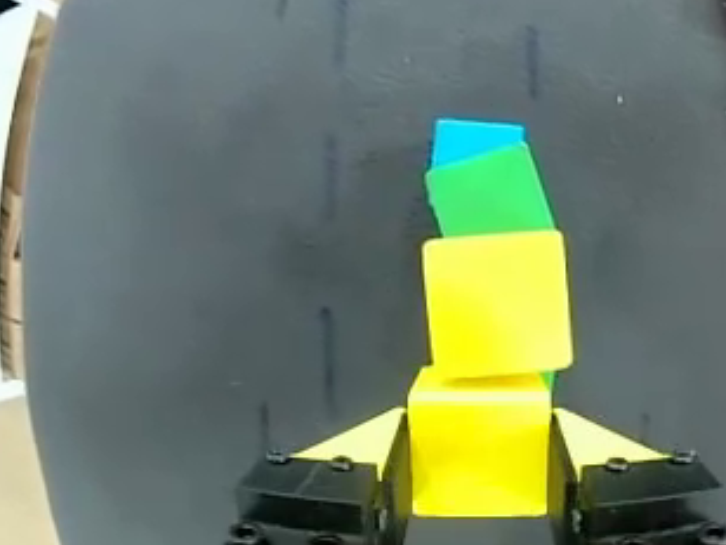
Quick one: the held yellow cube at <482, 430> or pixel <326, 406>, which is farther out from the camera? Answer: pixel <326, 406>
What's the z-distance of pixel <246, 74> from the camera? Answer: about 215 mm
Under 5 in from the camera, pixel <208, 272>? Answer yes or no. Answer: no
